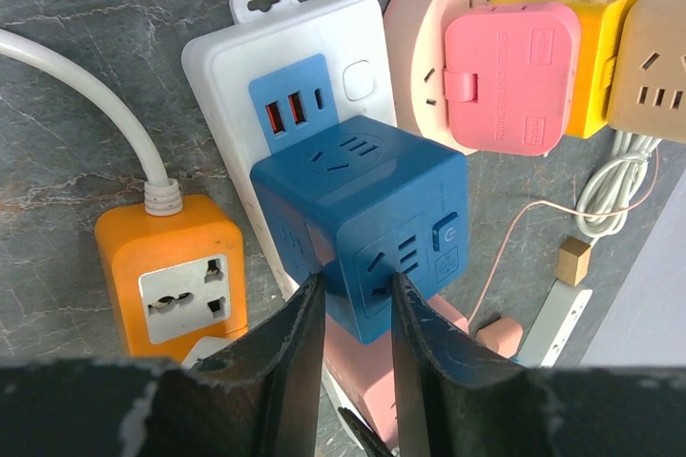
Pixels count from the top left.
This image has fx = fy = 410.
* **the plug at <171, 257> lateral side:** left
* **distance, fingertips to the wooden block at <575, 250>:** 16 inches
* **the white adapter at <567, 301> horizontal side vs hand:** right
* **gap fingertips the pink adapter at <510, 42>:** 5 inches
